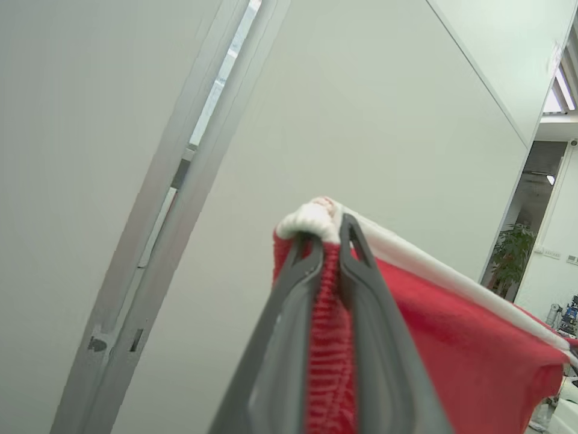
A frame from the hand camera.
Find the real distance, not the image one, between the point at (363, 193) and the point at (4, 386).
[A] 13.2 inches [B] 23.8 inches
B

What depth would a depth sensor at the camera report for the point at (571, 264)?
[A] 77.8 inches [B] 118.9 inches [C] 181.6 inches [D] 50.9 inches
B

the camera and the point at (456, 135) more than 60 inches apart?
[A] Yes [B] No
B

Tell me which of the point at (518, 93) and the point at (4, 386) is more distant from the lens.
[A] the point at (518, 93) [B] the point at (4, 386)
A

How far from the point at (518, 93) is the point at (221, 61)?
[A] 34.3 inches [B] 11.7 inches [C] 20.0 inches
A

